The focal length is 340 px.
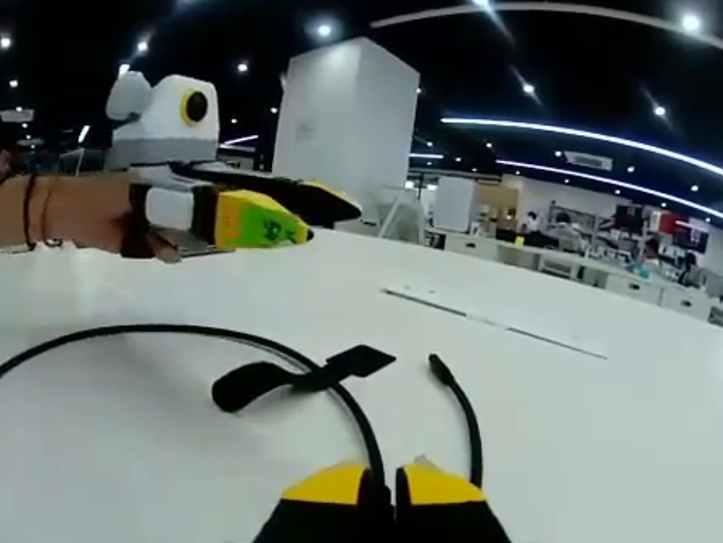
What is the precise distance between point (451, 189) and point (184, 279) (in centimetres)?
221.9

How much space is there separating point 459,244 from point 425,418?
2237 mm

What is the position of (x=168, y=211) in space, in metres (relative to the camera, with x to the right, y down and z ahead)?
(-0.104, -0.034, 0.161)

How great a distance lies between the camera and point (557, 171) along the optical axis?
5079mm

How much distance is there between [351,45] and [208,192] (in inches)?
122.37

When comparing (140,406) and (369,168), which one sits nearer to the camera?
(140,406)

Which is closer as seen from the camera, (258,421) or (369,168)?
(258,421)

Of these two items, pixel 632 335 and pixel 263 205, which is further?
pixel 632 335

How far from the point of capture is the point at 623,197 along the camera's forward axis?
465.9 centimetres

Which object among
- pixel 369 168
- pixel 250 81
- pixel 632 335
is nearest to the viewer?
pixel 632 335

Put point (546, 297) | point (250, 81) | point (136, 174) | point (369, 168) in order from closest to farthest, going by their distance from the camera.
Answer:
point (136, 174)
point (546, 297)
point (369, 168)
point (250, 81)

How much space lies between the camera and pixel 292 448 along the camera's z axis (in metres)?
0.139

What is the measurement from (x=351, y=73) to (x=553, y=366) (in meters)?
2.946

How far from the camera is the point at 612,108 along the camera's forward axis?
3017 mm

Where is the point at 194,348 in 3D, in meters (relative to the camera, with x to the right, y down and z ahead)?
(-0.123, 0.054, 0.222)

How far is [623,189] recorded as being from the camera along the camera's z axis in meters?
4.629

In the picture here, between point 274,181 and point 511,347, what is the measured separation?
0.251 metres

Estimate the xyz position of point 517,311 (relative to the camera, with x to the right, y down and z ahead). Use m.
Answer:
(0.207, 0.051, 0.414)

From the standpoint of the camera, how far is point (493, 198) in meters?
2.541

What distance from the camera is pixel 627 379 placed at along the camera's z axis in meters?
0.232

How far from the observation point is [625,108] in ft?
9.435

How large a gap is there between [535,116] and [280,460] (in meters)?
5.150

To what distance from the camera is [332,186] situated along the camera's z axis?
2753mm
